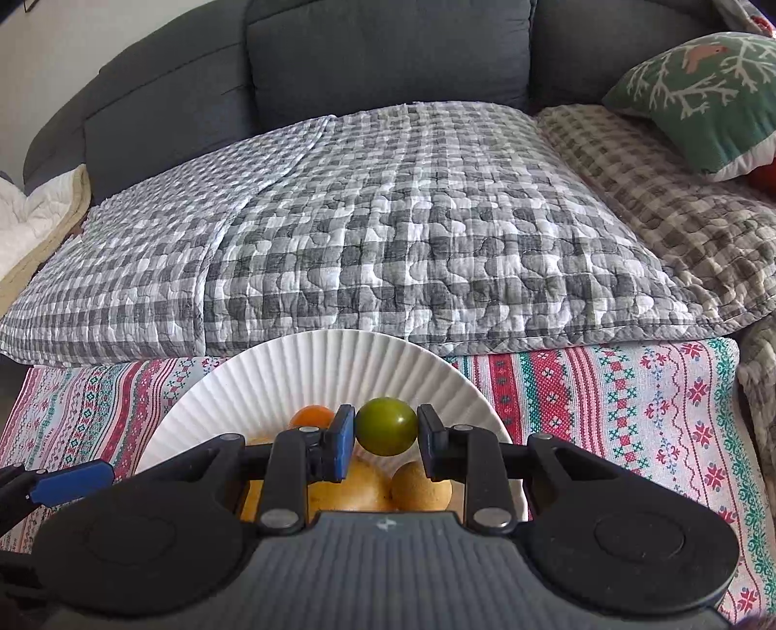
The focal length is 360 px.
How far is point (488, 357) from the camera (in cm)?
21.7
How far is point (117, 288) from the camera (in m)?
0.293
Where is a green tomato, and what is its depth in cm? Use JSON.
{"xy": [386, 423], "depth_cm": 12.6}
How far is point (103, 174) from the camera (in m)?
0.696
